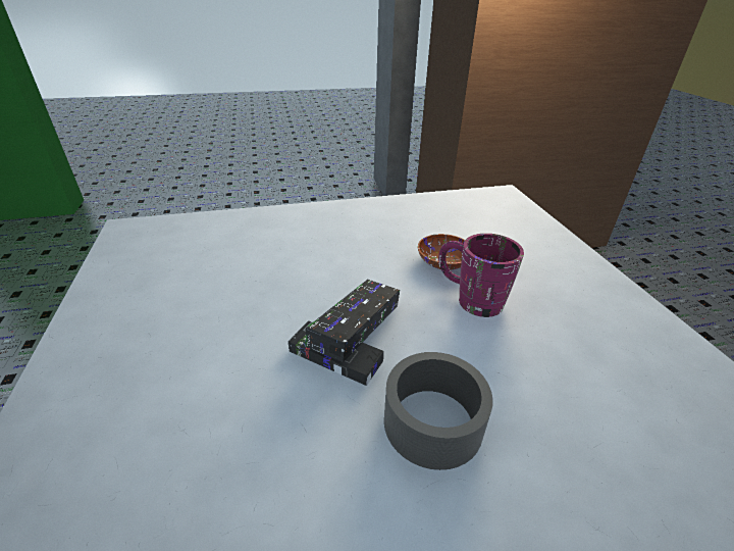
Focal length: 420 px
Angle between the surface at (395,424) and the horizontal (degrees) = 90
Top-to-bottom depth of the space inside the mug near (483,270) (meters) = 0.084
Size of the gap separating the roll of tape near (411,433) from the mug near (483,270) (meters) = 0.123
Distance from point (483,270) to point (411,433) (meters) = 0.219
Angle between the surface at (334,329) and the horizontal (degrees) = 10
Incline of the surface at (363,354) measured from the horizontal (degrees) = 0
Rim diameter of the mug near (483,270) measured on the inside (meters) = 0.063
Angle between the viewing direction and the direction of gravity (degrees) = 54
